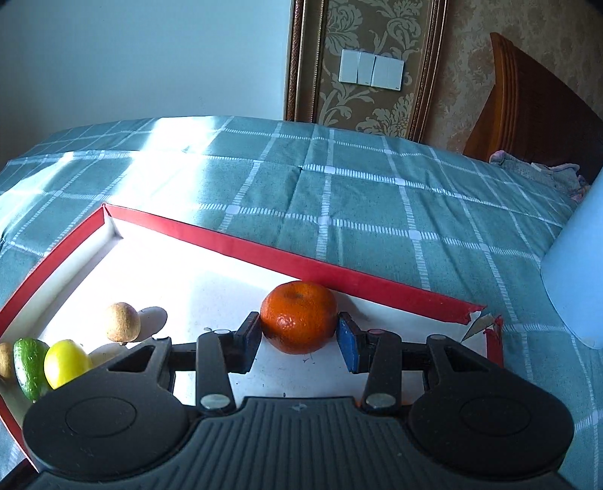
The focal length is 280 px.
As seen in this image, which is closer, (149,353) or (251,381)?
(149,353)

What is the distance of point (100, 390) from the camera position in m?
0.05

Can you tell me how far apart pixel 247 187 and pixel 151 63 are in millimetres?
597

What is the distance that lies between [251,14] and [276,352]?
0.73m

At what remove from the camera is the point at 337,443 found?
0.04m

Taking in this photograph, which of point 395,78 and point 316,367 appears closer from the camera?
point 316,367

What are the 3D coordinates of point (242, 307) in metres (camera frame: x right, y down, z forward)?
(-0.037, 0.037, 0.182)

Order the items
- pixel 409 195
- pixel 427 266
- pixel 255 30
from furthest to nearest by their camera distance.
pixel 255 30
pixel 409 195
pixel 427 266

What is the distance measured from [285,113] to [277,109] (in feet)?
0.22

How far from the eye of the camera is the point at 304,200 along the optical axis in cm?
28.6

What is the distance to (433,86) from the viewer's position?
0.63 m

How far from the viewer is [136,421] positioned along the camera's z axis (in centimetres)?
4.3

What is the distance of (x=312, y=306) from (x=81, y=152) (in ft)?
1.60

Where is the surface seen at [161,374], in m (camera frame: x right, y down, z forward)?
(-0.038, 0.033, 0.065)

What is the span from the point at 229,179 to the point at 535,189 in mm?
579

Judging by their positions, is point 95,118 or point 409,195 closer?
point 409,195

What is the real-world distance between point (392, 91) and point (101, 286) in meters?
0.76

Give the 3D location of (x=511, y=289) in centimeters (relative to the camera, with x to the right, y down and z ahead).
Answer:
(20.6, 3.7, 21.6)

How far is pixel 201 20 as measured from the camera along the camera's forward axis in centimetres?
49.4

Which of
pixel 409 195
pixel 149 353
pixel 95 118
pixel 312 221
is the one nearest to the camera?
pixel 149 353

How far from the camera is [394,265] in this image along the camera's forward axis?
0.751 feet

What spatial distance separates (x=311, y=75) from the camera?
0.59m

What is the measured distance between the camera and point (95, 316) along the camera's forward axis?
163 millimetres
